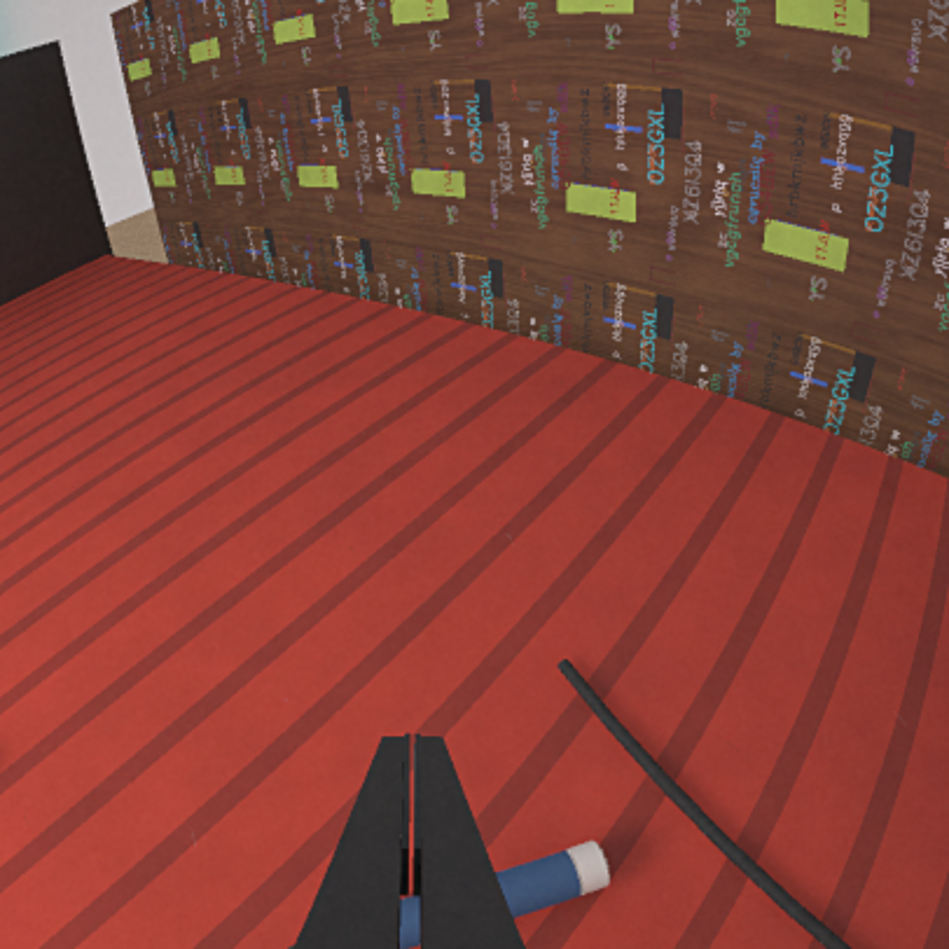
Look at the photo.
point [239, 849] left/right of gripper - Left.
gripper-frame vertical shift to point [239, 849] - 107 mm down.
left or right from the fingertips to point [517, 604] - Right.
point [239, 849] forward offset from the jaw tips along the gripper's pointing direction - 86 mm.
